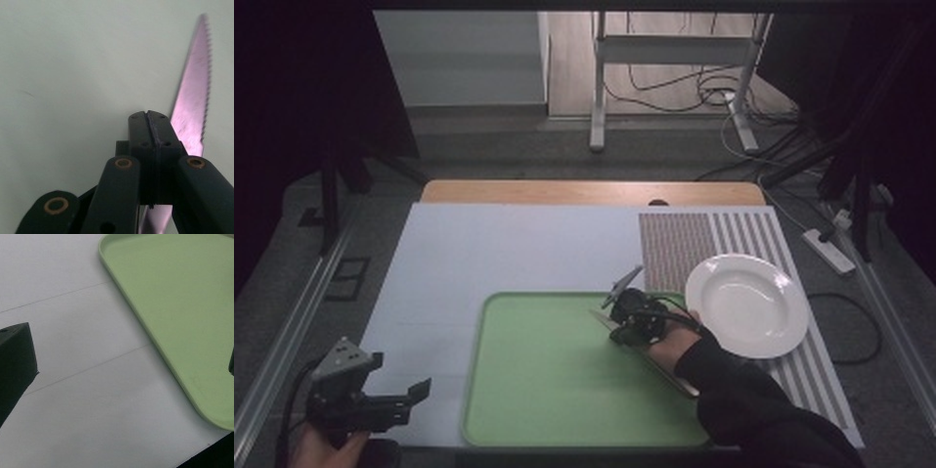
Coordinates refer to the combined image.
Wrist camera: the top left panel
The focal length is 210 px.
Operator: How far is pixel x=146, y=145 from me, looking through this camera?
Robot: 7.6 centimetres
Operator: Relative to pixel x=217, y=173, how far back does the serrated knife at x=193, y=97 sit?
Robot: 4.7 centimetres
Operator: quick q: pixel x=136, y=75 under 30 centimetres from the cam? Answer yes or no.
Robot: yes
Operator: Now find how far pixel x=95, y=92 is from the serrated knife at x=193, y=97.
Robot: 5.3 centimetres
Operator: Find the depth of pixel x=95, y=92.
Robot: 11.5 centimetres
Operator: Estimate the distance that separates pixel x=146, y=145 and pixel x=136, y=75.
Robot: 5.1 centimetres
